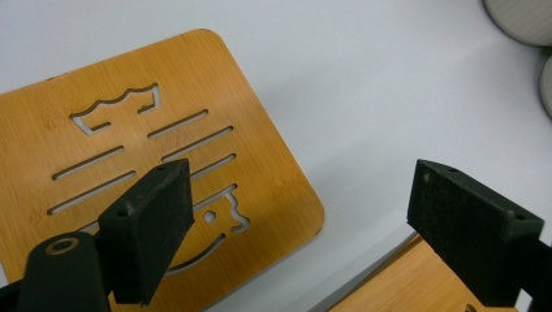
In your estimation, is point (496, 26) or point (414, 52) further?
point (496, 26)

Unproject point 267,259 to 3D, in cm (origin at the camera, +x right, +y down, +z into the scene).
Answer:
(-0.4, 5.1, 14.0)

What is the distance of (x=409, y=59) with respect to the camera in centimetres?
19.9

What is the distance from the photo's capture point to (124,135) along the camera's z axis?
147 mm

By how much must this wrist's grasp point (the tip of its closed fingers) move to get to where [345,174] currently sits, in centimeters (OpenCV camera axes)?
(3.1, 0.4, 5.2)

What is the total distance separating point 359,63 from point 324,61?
0.025m

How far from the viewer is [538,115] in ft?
0.667

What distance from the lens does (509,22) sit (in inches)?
8.45

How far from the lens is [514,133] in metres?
0.195

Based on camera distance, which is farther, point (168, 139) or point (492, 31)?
point (492, 31)

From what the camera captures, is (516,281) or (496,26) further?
(496,26)

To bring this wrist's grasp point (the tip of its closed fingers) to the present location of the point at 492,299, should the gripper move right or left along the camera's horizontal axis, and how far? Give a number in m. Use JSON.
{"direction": "right", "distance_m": 0.044}

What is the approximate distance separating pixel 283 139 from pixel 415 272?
0.100 m

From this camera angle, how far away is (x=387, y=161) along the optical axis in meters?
0.172

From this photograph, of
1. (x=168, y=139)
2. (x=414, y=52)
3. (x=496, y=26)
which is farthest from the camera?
(x=496, y=26)

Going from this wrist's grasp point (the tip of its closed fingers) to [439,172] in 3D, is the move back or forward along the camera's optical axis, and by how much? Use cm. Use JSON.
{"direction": "back", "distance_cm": 2.9}

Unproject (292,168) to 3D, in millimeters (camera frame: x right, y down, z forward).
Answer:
(9, 7, 156)

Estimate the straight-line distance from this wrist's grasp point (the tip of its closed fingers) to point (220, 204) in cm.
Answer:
5.1

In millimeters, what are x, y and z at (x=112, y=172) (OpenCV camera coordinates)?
(-82, 8, 141)

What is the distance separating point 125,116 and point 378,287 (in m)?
0.158

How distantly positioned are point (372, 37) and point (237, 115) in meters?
0.116

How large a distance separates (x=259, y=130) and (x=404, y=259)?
0.339 ft

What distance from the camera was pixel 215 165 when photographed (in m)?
0.151

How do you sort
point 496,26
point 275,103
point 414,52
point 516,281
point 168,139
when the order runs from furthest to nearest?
point 496,26 > point 414,52 > point 275,103 > point 168,139 > point 516,281

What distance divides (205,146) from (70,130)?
2.69 inches

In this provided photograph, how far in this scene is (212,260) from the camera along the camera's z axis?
0.445ft

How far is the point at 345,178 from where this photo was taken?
6.48 inches
